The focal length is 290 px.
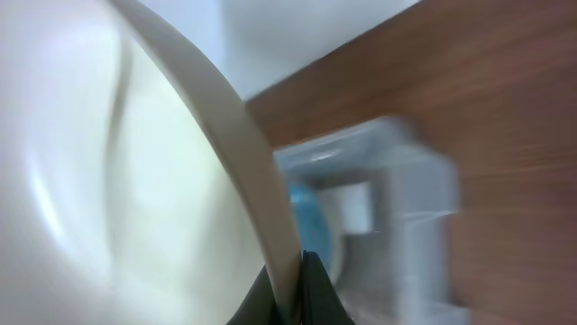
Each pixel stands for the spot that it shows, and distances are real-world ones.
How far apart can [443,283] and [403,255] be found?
2.15 inches

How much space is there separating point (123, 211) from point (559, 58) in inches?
15.26

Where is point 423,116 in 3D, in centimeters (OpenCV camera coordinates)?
(17.7, -5.7, 37.5)

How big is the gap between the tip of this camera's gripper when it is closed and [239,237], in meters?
0.043

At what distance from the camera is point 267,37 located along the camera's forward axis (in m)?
0.493

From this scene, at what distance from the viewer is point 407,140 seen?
0.388 m

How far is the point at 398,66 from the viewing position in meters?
0.411

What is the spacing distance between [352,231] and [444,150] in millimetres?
174

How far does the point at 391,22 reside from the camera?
42.9 cm

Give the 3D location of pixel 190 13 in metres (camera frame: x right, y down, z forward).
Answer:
(-0.143, -0.222, 0.436)

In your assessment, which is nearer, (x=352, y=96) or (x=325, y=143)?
(x=352, y=96)

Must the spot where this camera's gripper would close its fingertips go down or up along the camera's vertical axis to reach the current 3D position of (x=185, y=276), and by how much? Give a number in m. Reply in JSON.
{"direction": "down", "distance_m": 0.025}

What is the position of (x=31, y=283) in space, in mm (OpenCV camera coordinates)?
(-139, 66, 159)

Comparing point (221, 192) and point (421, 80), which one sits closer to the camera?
point (221, 192)

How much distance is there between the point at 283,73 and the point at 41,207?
1.685ft

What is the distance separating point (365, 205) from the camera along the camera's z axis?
42.6 cm

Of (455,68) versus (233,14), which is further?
(233,14)

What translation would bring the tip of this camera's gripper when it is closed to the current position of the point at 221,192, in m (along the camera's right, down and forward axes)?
(-0.028, -0.021, 0.034)

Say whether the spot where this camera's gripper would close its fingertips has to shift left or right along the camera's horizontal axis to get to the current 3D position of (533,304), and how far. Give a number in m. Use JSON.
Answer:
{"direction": "right", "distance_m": 0.231}

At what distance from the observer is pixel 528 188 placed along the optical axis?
0.283 meters

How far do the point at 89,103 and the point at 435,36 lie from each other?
1.290 feet

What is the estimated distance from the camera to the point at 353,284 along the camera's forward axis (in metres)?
0.427

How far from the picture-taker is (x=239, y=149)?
7.5 cm

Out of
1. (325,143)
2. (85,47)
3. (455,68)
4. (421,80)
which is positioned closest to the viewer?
(85,47)

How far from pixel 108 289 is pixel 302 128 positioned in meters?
0.440

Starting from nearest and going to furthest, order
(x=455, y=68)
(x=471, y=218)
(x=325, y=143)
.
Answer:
(x=471, y=218) → (x=455, y=68) → (x=325, y=143)

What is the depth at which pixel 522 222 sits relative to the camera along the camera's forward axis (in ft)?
0.930
